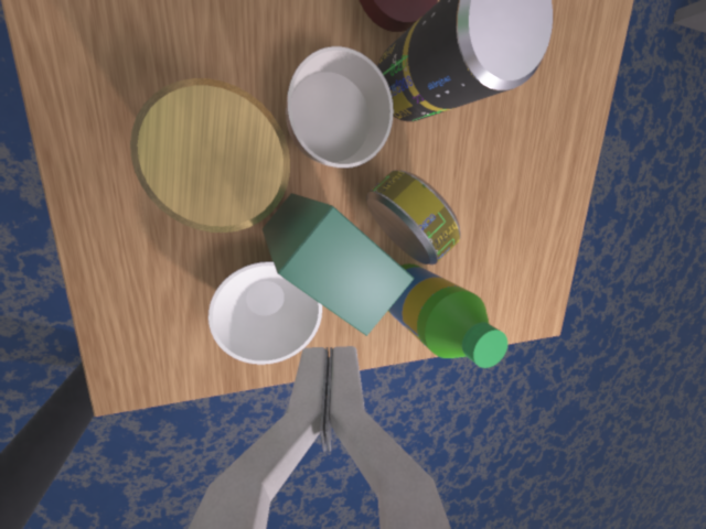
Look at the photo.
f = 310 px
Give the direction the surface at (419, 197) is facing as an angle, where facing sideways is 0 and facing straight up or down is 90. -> 55 degrees
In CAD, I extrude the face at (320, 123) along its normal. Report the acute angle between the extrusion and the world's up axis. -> 0 degrees
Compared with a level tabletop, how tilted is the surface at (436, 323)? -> 56 degrees
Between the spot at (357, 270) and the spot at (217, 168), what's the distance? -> 9 centimetres
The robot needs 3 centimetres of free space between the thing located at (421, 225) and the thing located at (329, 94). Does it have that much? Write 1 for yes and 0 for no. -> 0
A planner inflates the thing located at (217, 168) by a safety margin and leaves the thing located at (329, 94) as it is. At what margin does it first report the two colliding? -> 2 centimetres
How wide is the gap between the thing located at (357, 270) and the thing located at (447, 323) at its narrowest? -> 7 centimetres
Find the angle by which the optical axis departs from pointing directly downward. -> 24 degrees
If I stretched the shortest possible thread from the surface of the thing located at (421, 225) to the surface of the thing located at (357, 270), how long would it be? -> 3 centimetres
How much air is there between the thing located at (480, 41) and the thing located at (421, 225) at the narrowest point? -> 5 centimetres
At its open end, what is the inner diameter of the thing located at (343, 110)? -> 8 centimetres
